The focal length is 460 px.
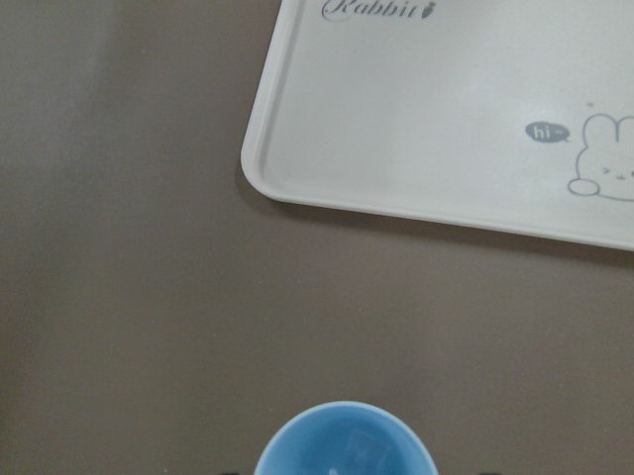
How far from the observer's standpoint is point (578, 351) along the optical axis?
264 millimetres

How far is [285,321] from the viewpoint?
28.6 cm

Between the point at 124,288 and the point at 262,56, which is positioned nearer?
the point at 124,288

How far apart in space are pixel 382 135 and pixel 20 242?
0.870 feet

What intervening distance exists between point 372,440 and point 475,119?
219mm

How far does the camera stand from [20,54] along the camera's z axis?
1.237ft

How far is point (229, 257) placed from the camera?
30.3 centimetres

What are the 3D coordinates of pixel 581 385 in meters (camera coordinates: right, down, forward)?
(0.149, 0.085, 0.258)

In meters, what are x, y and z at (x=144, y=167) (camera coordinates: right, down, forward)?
(-0.126, -0.049, 0.331)

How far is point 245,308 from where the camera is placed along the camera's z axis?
291 mm

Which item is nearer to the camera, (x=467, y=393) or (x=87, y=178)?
(x=467, y=393)

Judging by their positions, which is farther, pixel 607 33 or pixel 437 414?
pixel 607 33

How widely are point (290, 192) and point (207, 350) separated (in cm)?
11.6

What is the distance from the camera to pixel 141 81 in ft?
1.168

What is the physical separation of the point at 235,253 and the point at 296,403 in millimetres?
102

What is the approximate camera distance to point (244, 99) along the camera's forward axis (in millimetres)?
342

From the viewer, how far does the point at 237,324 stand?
28.8 centimetres

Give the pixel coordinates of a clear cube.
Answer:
[348, 448]
